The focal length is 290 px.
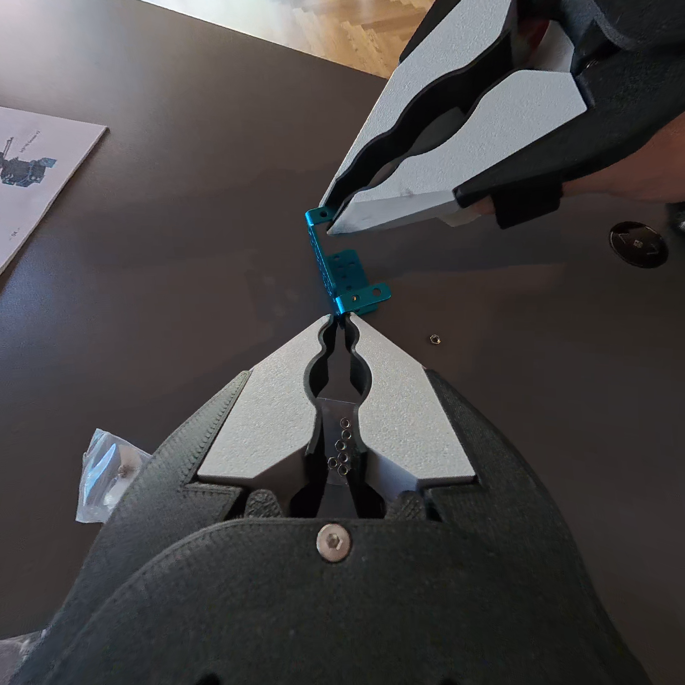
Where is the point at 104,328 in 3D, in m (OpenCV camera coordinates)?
(-0.136, -0.008, 0.164)

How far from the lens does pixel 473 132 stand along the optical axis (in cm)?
10.2

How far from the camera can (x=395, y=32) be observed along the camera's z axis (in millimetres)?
2039

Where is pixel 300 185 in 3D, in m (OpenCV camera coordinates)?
(-0.029, -0.109, 0.200)

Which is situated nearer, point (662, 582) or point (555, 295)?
point (662, 582)

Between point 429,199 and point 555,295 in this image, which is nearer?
point 429,199

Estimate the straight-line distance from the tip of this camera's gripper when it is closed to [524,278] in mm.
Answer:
118

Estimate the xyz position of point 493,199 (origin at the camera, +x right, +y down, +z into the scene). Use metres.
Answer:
(0.060, -0.057, 0.114)

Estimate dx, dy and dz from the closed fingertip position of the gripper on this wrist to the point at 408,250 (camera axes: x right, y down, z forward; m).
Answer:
(0.043, -0.044, 0.030)

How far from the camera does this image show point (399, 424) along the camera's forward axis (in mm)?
77

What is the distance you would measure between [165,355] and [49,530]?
91 mm

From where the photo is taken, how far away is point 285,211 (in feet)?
0.632

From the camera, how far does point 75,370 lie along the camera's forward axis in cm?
15.6

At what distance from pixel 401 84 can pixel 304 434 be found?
0.457 feet

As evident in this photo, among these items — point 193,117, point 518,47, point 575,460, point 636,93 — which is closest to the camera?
point 636,93

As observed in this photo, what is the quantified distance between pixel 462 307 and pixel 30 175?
1.002ft

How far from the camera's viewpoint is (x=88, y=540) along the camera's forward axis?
0.426 feet

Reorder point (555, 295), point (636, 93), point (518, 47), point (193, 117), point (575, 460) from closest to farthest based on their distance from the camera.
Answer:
point (636, 93) < point (518, 47) < point (575, 460) < point (555, 295) < point (193, 117)

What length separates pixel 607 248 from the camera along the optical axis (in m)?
0.184

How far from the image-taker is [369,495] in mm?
137

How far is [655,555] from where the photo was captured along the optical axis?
12.9 cm

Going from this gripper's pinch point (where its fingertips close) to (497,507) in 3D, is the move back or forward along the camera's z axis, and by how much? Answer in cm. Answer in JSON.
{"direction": "back", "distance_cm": 9.4}

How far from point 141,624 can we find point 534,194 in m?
0.157

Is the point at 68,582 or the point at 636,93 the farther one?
the point at 68,582

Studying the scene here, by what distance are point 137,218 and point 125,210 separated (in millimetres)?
11

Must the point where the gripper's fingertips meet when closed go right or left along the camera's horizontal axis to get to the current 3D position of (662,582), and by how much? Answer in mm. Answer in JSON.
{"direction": "right", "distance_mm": 141}

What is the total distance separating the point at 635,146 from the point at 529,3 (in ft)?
0.214
